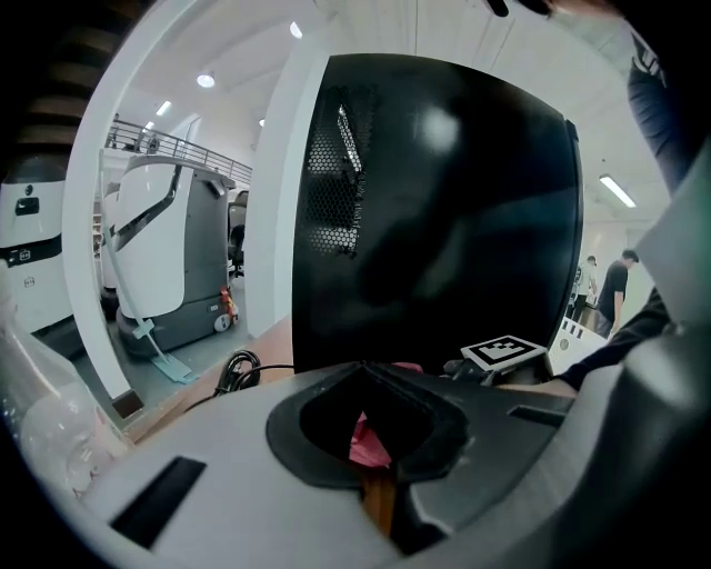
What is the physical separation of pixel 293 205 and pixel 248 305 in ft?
2.292

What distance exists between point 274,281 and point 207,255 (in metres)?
0.474

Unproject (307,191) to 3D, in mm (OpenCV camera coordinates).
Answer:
(-55, -95, 164)

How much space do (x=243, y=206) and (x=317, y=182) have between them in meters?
1.919

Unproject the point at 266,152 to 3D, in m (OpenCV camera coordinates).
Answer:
(-0.526, -0.722, 0.746)

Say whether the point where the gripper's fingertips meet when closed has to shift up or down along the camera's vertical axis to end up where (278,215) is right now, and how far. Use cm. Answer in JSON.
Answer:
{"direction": "up", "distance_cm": 39.5}

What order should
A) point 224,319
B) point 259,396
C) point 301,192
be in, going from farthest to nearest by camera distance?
point 224,319 > point 301,192 > point 259,396

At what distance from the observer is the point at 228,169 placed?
4777mm

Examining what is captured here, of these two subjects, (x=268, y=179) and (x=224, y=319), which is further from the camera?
(x=224, y=319)

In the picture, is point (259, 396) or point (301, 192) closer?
point (259, 396)

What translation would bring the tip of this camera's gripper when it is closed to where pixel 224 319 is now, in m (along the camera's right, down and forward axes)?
(-0.917, 0.219, 0.839)

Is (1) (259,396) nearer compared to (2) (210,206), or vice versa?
(1) (259,396)

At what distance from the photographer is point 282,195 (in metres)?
0.792

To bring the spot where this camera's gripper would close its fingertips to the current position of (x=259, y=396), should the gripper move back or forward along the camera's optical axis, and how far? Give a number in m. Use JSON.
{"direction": "back", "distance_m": 0.048}

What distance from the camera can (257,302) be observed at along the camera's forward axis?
950mm

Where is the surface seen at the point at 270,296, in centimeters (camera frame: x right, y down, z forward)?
(-51.6, 9.7, 91.3)

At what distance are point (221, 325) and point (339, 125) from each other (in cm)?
128.4

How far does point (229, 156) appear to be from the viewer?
14.827 ft

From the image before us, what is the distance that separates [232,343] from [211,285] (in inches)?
15.50

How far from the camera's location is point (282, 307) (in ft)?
3.301

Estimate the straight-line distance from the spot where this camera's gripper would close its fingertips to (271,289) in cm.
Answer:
94.2

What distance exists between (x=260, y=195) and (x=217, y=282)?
61.3cm

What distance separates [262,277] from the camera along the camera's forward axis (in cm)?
90.1

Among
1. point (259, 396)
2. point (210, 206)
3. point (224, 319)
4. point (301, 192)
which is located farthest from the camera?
point (224, 319)

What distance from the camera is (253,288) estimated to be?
935mm

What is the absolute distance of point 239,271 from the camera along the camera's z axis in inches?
75.88

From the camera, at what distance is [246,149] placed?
5.014 m
